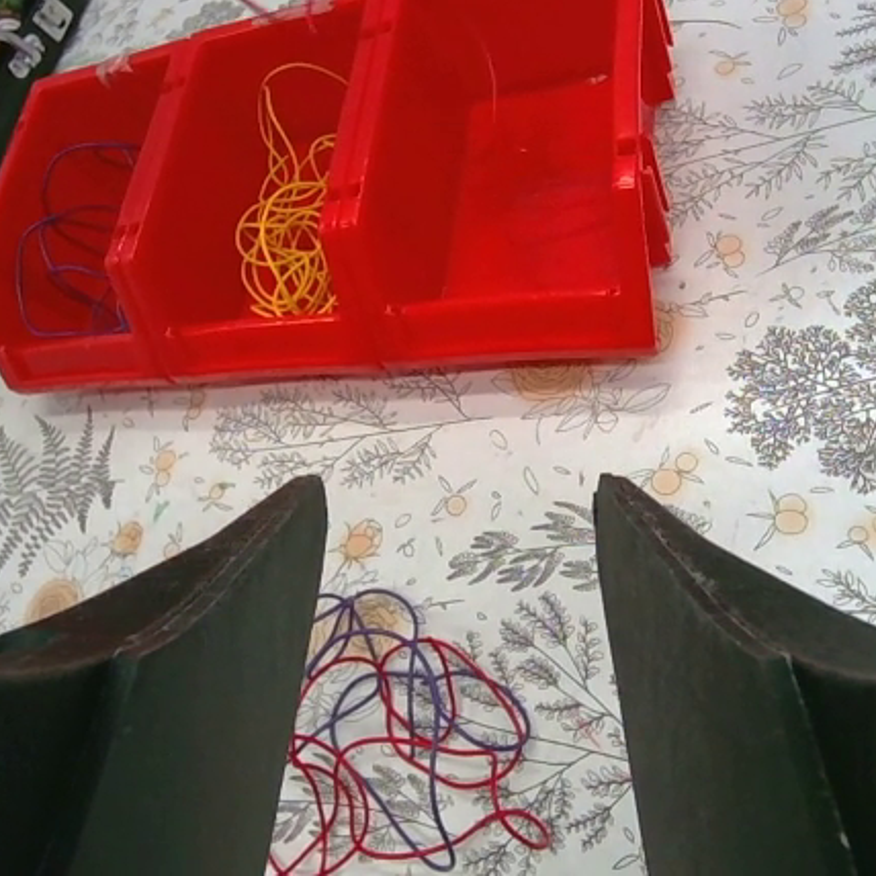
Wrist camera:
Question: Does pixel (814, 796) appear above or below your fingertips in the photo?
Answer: below

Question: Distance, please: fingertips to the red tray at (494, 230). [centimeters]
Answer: approx. 26.0 cm

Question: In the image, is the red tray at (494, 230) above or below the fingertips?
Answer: above

